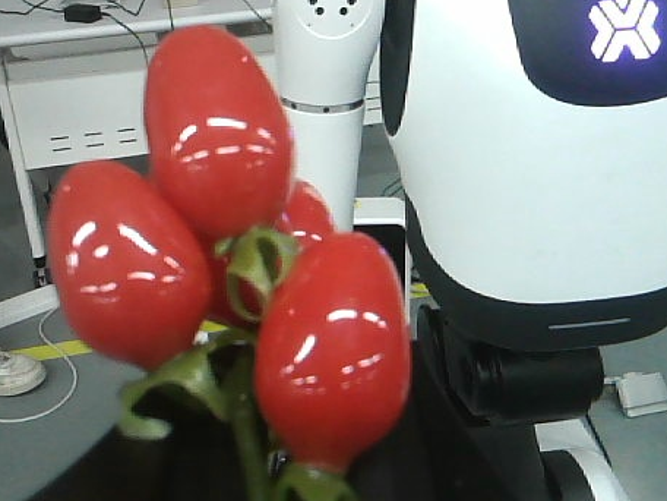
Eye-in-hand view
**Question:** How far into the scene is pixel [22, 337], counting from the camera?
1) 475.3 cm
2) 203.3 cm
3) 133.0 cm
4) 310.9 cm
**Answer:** 2) 203.3 cm

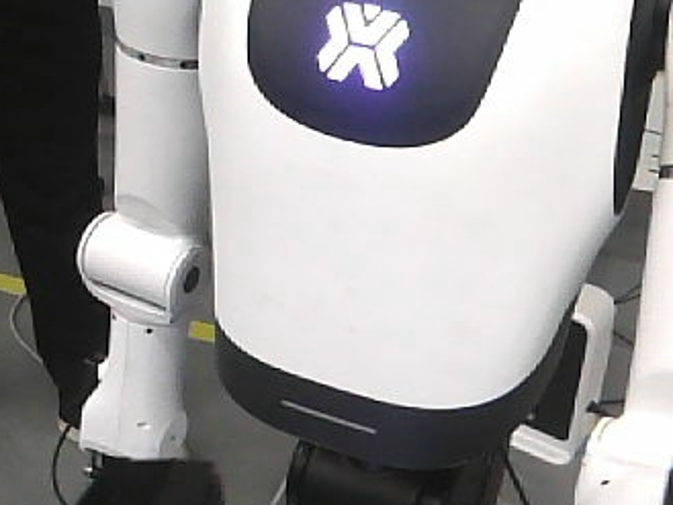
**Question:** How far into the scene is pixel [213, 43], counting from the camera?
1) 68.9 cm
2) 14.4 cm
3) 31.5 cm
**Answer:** 1) 68.9 cm

